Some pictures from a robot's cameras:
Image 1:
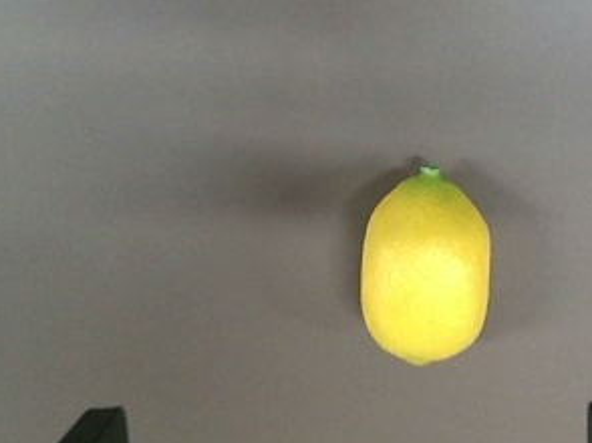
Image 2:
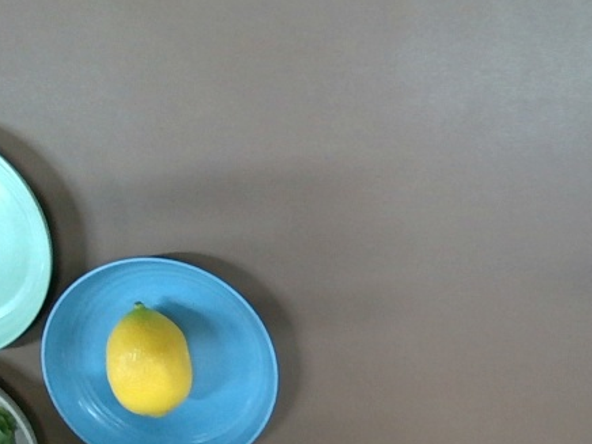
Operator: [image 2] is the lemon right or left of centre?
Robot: left
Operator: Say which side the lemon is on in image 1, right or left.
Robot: right
